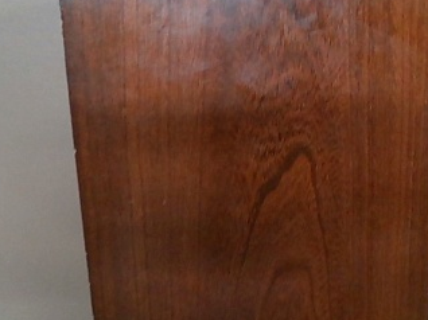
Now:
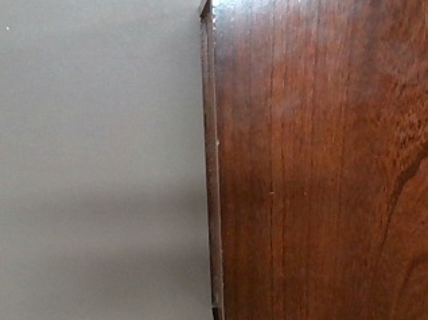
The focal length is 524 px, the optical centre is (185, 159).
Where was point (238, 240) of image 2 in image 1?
[101, 244]
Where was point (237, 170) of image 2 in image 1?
[95, 178]
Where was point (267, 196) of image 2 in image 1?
[126, 204]
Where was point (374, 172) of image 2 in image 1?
[234, 184]
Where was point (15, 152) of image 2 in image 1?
out of view
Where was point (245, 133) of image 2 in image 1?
[101, 143]
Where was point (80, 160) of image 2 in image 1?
[5, 141]
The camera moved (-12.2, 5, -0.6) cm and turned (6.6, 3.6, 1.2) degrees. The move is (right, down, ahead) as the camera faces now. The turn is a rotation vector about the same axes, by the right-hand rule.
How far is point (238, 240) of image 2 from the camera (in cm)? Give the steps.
Match in image 1: (101, 244)
Lens distortion: small
With the camera's turn undone = (101, 244) rotated by (-6.6, -3.6, -1.2) degrees = (67, 311)
Shift in x = 67 - 238 = -171 px
Pixels from centre = 67 - 185 = -118 px
Depth = (focal length * move right - pixels from centre * move ahead) / shift = (524 * (-12.2) - (-118) * (-0.6)) / (-171) = (-6392.8 - 70.8) / (-171) = -6463.6 / (-171) = 37.8 cm
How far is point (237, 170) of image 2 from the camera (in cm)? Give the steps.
Match in image 1: (95, 178)
Lens distortion: small
With the camera's turn undone = (95, 178) rotated by (-6.6, -3.6, -1.2) degrees = (61, 242)
Shift in x = 61 - 237 = -176 px
Pixels from centre = 61 - 185 = -124 px
Depth = (focal length * move right - pixels from centre * move ahead) / shift = (524 * (-12.2) - (-124) * (-0.6)) / (-176) = (-6392.8 - 74.4) / (-176) = -6467.2 / (-176) = 36.7 cm
